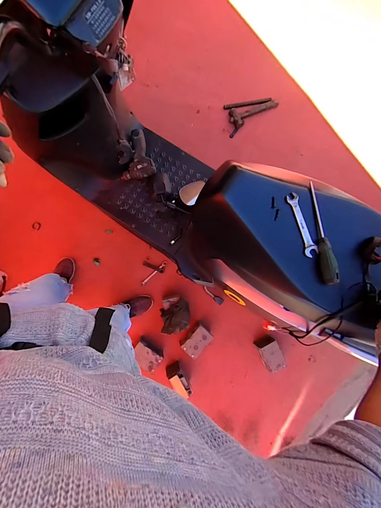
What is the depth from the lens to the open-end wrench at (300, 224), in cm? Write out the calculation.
Opposite edges: (291, 193), (312, 257)
Real size across the view ~ 16.6 cm
Size in pixels = sqrt((312 - 291)**2 + (257 - 193)**2) = 67 px
Focal length ~ 230 px
Distance = focal length * real size / size in pixels = 230 * 16.6 / 67 = 57.0 cm
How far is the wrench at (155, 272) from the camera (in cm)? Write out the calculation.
Opposite edges: (143, 264), (166, 264)
Real size across the view ~ 12.9 cm
Size in pixels = 166 - 143 = 23 px
Distance = focal length * real size / size in pixels = 230 * 12.9 / 23 = 129.0 cm
